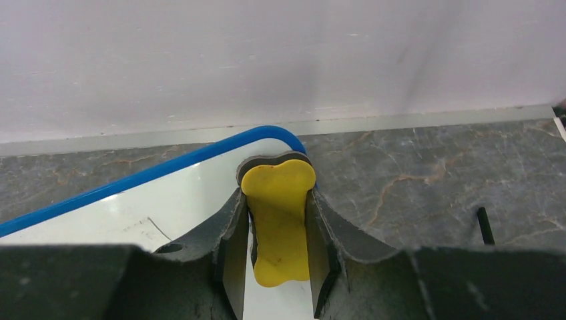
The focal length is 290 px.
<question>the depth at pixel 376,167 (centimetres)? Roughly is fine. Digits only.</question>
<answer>31</answer>
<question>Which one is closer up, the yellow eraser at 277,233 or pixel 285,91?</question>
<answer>yellow eraser at 277,233</answer>
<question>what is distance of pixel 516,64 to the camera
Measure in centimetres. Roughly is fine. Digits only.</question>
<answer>28</answer>
